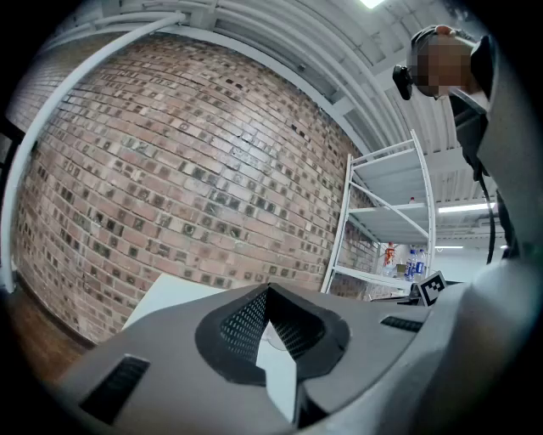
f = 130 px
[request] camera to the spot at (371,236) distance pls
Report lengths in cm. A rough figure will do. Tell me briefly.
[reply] The camera depth at the spot at (371,236) is 118 centimetres.
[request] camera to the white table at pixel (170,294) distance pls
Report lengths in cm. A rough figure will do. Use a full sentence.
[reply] The camera depth at the white table at pixel (170,294) is 33 centimetres.
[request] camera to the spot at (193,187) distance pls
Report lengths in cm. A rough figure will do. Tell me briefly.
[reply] The camera depth at the spot at (193,187) is 51 centimetres.
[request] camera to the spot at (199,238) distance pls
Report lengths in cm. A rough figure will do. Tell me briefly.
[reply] The camera depth at the spot at (199,238) is 52 centimetres.
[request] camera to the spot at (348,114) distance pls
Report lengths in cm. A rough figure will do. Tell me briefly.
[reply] The camera depth at the spot at (348,114) is 114 centimetres.
